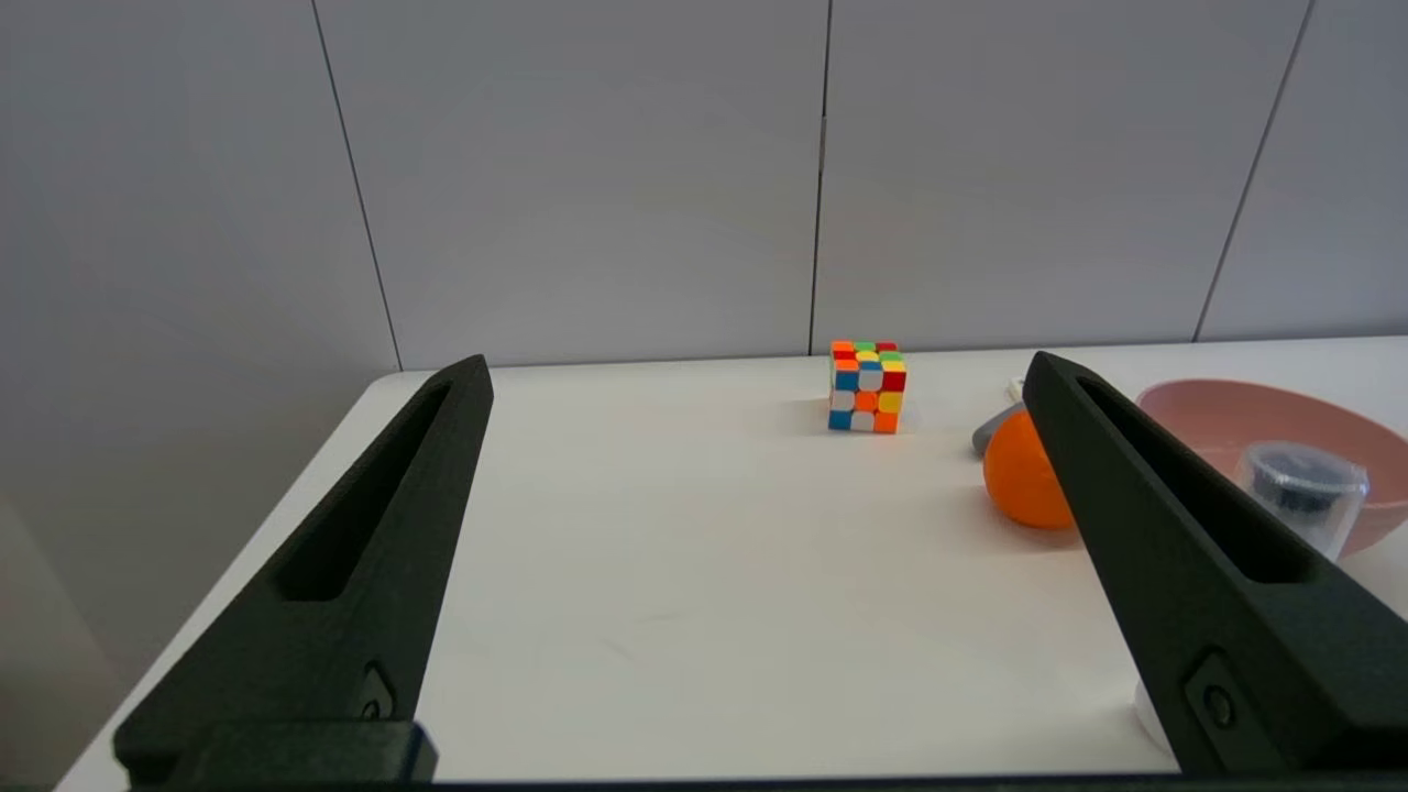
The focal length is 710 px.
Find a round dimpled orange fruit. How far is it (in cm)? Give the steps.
Position in the image: (1024, 487)
Edges: (998, 428), (1040, 528)
Apparent size = √((1040 - 998)² + (528 - 428)²) = 108 px
Physical size ≈ 6.8 cm
Distance from the camera = focal length × physical size / apparent size = 710 × 6.8 / 108 = 44.7 cm
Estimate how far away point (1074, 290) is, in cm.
69.3
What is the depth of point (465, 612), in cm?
41.1
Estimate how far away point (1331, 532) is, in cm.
25.9
